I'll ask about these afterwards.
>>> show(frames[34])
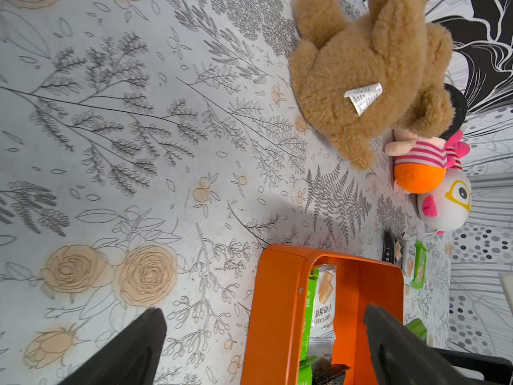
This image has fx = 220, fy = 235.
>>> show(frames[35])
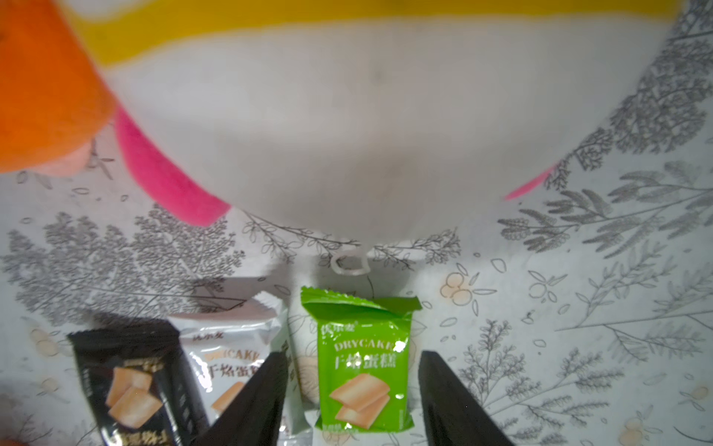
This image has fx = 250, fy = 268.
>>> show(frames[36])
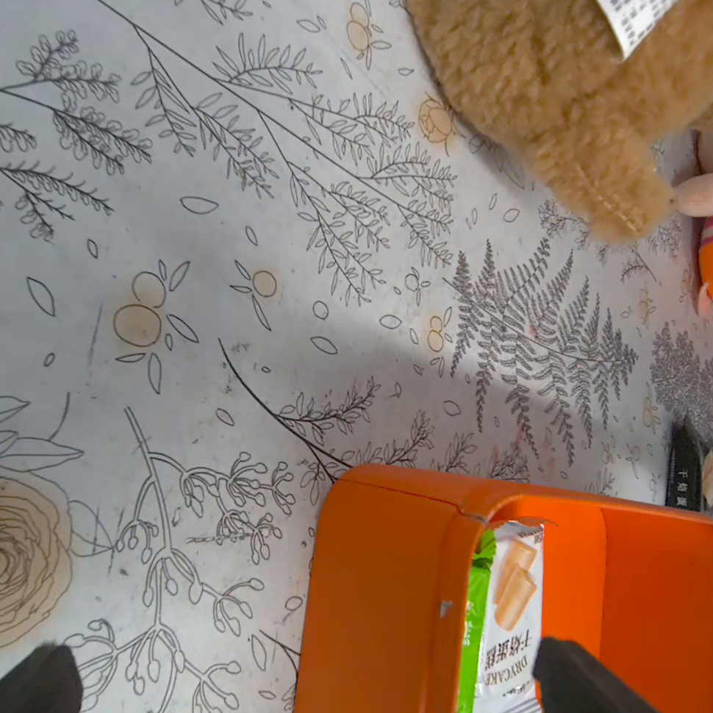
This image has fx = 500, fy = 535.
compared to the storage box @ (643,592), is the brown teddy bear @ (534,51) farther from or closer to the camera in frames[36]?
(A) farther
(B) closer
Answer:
B
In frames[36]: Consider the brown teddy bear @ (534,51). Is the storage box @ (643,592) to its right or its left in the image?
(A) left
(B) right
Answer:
B
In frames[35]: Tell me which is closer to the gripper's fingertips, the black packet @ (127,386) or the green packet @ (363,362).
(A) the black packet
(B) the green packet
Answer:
B
